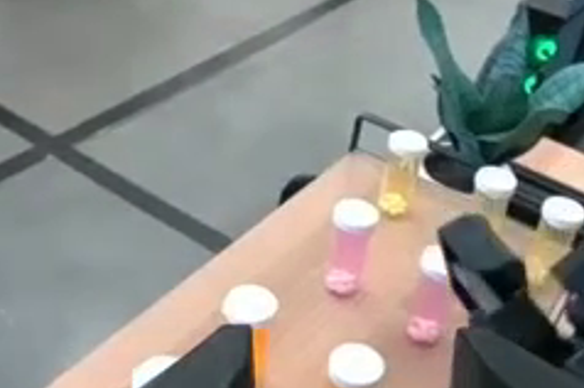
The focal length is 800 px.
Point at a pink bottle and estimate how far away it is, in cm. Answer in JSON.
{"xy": [352, 212], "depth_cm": 48.8}
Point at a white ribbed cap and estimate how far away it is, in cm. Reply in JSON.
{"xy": [565, 212], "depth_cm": 51.8}
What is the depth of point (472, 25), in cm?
330.2
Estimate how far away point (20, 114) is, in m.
2.419
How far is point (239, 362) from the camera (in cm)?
9.1
